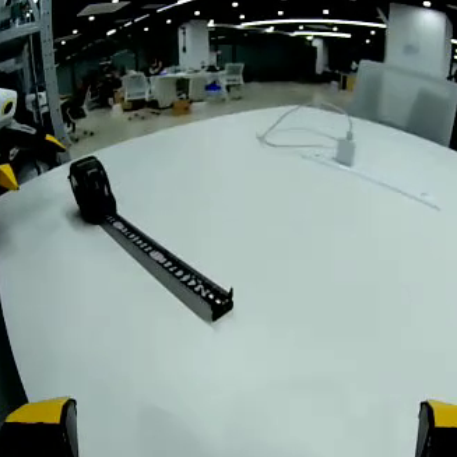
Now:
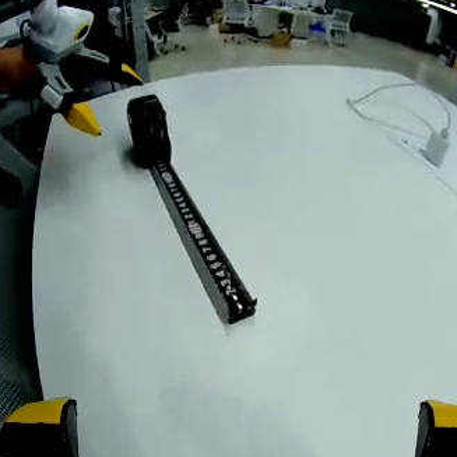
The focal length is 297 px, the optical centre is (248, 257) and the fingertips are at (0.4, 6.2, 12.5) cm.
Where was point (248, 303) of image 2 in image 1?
[225, 296]
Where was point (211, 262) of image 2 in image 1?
[180, 276]
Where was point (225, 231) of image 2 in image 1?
[184, 253]
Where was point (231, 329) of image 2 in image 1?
[216, 324]
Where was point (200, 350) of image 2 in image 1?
[189, 346]
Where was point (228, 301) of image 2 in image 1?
[207, 301]
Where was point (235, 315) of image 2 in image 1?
[217, 310]
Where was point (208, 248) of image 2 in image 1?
[174, 267]
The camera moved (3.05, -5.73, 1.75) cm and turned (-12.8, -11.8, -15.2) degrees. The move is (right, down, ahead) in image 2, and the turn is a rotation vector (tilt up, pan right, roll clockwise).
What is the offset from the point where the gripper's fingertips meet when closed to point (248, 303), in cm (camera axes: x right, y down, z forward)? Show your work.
In image 1: (225, 296)
Lens distortion: small
With the camera's turn undone = (225, 296) rotated by (12.8, 11.8, 15.2) degrees = (285, 231)
Parallax in y = 231 - 303 = -72 px
Pixels from centre = 231 - 257 = -26 px
Depth = (focal length * move down - pixels from centre * move ahead) / parallax = (297 * (-5.73) - (-26) * 1.75) / (-72) = (-1701.81 - (-45.5)) / (-72) = -1656.31 / (-72) = 23.0 cm
Right of the camera = (x - centre x) * depth / focal length = (248 - 248) * 23.0 / 297 = 0.0 cm
Down from the camera = (y - centre y) * depth / focal length = (303 - 257) * 23.0 / 297 = 3.6 cm
Offset = (right, down, depth) - fingertips = (0.0, 3.6, 23.0) - (0.4, 6.2, 12.5) = (-0.4, -2.6, 10.5) cm
Between the fingers? no
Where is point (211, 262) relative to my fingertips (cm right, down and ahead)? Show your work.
In image 1: (180, 276)
Lens distortion: small
With the camera's turn undone = (180, 276) rotated by (12.8, 11.8, 15.2) degrees = (248, 200)
Parallax in y = 200 - 262 = -62 px
Pixels from centre = 200 - 257 = -57 px
Depth = (focal length * move down - pixels from centre * move ahead) / parallax = (297 * (-5.73) - (-57) * 1.75) / (-62) = (-1701.81 - (-99.75)) / (-62) = -1602.06 / (-62) = 25.8 cm
Right of the camera = (x - centre x) * depth / focal length = (211 - 248) * 25.8 / 297 = -3.2 cm
Down from the camera = (y - centre y) * depth / focal length = (262 - 257) * 25.8 / 297 = 0.4 cm
Offset = (right, down, depth) - fingertips = (-3.2, 0.4, 25.8) - (0.4, 6.2, 12.5) = (-3.6, -5.8, 13.3) cm
Between the fingers? no
